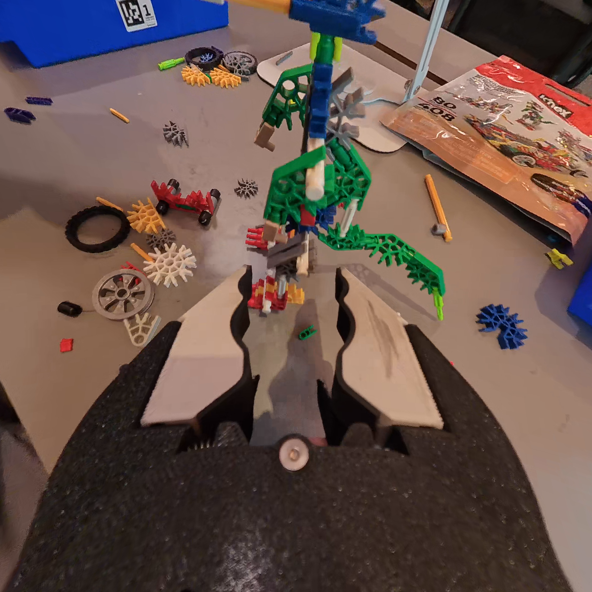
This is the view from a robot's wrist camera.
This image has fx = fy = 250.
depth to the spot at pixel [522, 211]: 0.250 metres
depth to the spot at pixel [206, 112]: 0.286 metres
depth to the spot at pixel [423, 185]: 0.272 metres
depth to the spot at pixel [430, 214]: 0.255 metres
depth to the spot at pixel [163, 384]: 0.070 metres
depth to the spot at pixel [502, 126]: 0.324 metres
